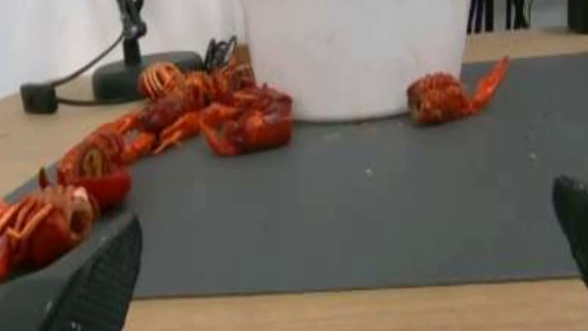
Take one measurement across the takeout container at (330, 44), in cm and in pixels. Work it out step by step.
Actual span ~ 17.9 cm
Edge pixels: (251, 54), (466, 28)
Span in pixels = sqrt((466 - 251)**2 + (54 - 28)**2) = 217 px
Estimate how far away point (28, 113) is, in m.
0.594
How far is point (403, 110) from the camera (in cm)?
39.5
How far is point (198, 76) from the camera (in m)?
0.506
